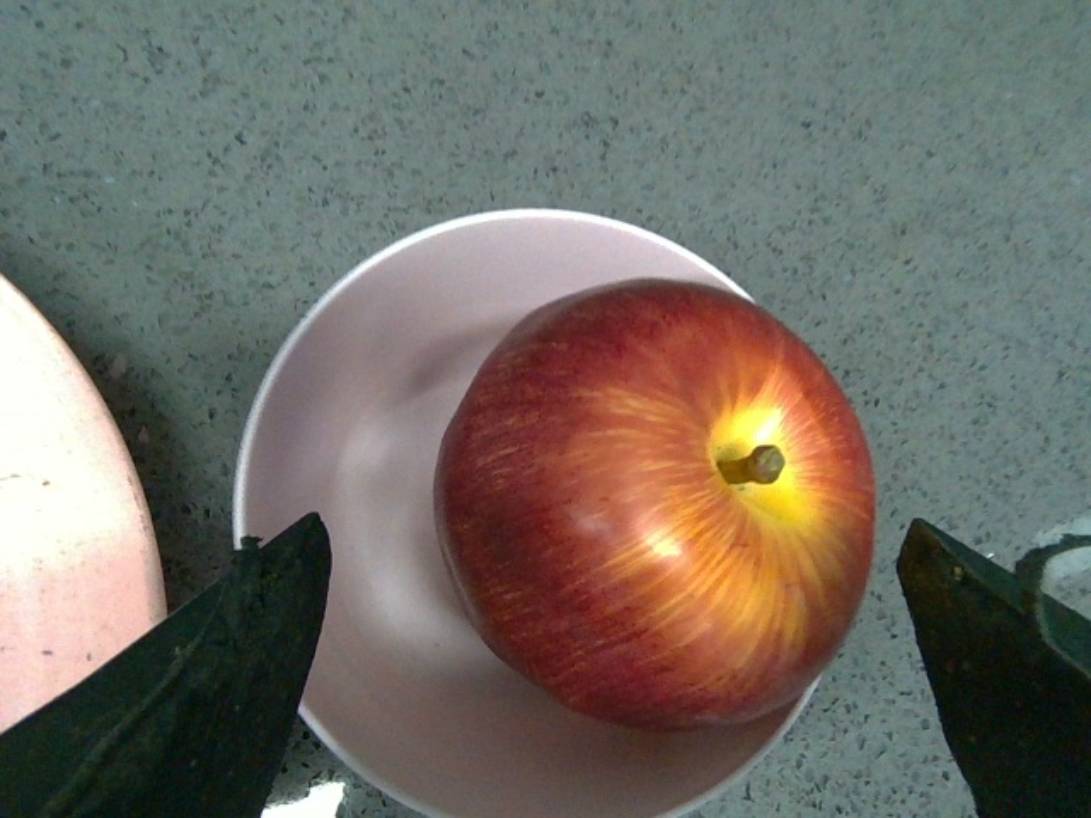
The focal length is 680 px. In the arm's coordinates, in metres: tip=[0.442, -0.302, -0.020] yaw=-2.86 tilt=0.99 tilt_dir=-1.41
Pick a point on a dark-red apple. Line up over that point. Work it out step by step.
Dark-red apple: pixel (657, 501)
Where the gripper would land: (613, 542)
Offset right in the picture ≈ 0.004 m
Offset up in the picture ≈ 0.004 m
Picture right, in the arm's axes = (cos(yaw), sin(yaw)) = (cos(-2.86), sin(-2.86)) = (-0.961, -0.278)
Picture up, in the arm's axes = (-sin(yaw), cos(yaw)) = (0.278, -0.961)
Move = offset right × picture right + offset up × picture up = 0.004 × (-0.961, -0.278) + 0.004 × (0.278, -0.961) = (-0.003, -0.005) m
New position = tip + move = (0.442, -0.302) + (-0.003, -0.005) = (0.439, -0.307) m
Distance to move = √((-0.003)² + (-0.005)²) = 0.006 m
Lined up to begin with (within 0.02 m)? 0.006 < 0.02, so yes
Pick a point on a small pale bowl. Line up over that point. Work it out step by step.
Small pale bowl: pixel (350, 428)
Where the gripper would land: (613, 542)
Offset right in the picture ≈ -0.044 m
Offset up in the picture ≈ 0.035 m
Picture right, in the arm's axes = (cos(yaw), sin(yaw)) = (cos(-2.86), sin(-2.86)) = (-0.961, -0.278)
Picture up, in the arm's axes = (-sin(yaw), cos(yaw)) = (0.278, -0.961)
Move = offset right × picture right + offset up × picture up = -0.044 × (-0.961, -0.278) + 0.035 × (0.278, -0.961) = (0.052, -0.021) m
New position = tip + move = (0.442, -0.302) + (0.052, -0.021) = (0.494, -0.323) m
Distance to move = √(0.052² + (-0.021)²) = 0.056 m
Lined up to begin with (within 0.02 m)? 0.056 ≥ 0.02, so no
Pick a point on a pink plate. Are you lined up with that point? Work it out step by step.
Pink plate: pixel (60, 546)
Where the gripper would land: (613, 542)
Offset right in the picture ≈ -0.095 m
Offset up in the picture ≈ 0.005 m
Picture right, in the arm's axes = (cos(yaw), sin(yaw)) = (cos(-2.86), sin(-2.86)) = (-0.961, -0.278)
Picture up, in the arm's axes = (-sin(yaw), cos(yaw)) = (0.278, -0.961)
Move = offset right × picture right + offset up × picture up = -0.095 × (-0.961, -0.278) + 0.005 × (0.278, -0.961) = (0.093, 0.022) m
New position = tip + move = (0.442, -0.302) + (0.093, 0.022) = (0.535, -0.280) m
Distance to move = √(0.093² + 0.022²) = 0.096 m
Lined up (within 0.02 m)? 0.096 ≥ 0.02, so no
